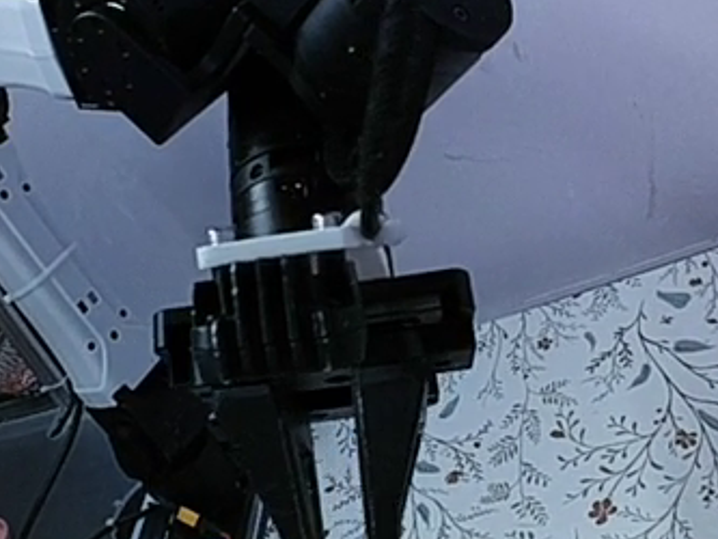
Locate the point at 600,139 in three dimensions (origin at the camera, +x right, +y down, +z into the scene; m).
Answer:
(0.215, -0.114, 0.621)

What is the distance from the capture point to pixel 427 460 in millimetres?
536

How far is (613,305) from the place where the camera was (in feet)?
1.946

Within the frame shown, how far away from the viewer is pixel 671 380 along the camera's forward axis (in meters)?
0.496

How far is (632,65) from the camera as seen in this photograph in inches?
22.94

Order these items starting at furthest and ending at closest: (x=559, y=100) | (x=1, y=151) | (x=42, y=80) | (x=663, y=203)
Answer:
1. (x=663, y=203)
2. (x=559, y=100)
3. (x=1, y=151)
4. (x=42, y=80)

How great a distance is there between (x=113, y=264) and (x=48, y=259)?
0.978ft

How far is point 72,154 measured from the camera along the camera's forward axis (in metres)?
0.674

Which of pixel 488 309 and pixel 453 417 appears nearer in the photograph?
pixel 453 417

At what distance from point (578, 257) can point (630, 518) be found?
1.036 feet

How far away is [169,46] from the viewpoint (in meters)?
0.244

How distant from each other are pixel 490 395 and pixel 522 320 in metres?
0.090

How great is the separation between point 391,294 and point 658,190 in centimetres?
50.4

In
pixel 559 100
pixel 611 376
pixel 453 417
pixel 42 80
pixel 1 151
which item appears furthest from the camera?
pixel 559 100

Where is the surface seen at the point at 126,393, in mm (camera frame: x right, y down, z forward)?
(-156, 85, 475)

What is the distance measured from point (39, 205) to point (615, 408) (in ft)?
1.381

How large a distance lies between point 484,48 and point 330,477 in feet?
1.403

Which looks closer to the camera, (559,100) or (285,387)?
(285,387)

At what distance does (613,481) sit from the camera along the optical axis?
450 mm

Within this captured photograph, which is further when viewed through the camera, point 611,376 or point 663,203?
point 663,203

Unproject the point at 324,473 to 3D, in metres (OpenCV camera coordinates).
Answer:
(-0.027, 0.162, 0.570)

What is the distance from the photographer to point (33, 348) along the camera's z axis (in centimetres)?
77.1

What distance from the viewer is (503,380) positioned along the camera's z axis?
0.575 m
